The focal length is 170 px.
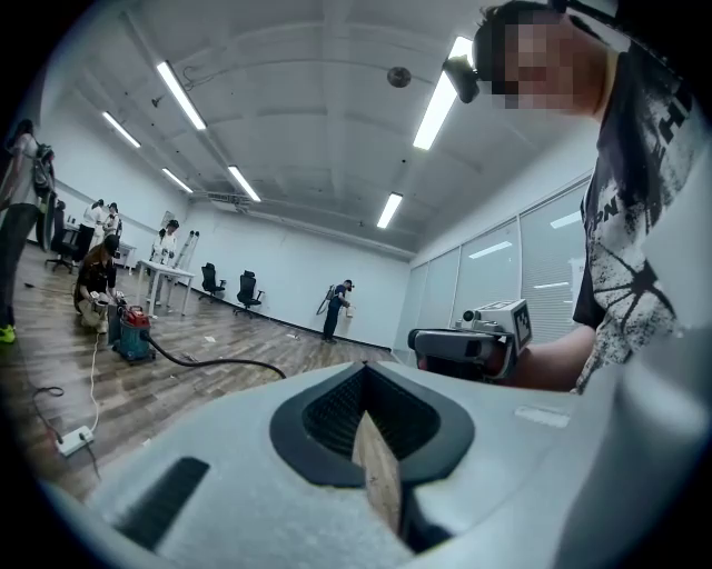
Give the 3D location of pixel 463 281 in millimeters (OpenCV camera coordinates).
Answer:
(1445, -8, 2218)

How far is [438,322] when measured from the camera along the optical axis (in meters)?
2.562

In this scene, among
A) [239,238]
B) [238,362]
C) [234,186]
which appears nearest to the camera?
[238,362]

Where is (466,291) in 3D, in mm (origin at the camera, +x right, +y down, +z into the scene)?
(1421, 130, 2096)

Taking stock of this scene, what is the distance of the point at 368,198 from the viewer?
3.932 m

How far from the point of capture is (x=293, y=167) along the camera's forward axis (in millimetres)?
3234

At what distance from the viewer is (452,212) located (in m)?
2.925

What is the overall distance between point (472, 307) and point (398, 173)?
276.2 centimetres

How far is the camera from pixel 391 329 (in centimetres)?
443.8

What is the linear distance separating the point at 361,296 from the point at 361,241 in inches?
57.08

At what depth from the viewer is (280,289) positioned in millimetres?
4262

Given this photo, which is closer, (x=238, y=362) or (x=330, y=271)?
(x=238, y=362)

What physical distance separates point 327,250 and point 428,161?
3.224m

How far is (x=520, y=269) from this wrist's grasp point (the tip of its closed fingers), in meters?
1.971

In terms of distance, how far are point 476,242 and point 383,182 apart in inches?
91.29

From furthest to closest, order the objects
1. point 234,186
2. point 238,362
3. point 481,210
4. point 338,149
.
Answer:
point 234,186 → point 338,149 → point 481,210 → point 238,362

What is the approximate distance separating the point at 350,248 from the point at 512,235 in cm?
377.0

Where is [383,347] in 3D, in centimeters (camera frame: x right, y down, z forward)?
(55.1, 177.0, 437.7)

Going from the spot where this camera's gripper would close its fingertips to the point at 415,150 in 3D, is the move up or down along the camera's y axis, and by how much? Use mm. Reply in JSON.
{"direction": "up", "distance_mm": 2257}

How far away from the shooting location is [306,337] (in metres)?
3.680

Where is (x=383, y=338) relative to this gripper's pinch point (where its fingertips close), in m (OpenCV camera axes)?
(0.540, 1.466, 4.283)

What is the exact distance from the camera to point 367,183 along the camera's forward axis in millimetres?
3451

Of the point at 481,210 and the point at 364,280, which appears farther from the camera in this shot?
the point at 364,280

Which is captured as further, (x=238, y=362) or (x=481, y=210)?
(x=481, y=210)

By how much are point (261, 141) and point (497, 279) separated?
4608mm

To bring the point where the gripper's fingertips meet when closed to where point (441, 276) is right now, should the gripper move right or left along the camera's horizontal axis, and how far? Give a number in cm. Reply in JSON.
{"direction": "right", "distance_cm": 140.7}

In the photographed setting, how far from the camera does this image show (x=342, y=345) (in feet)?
12.754
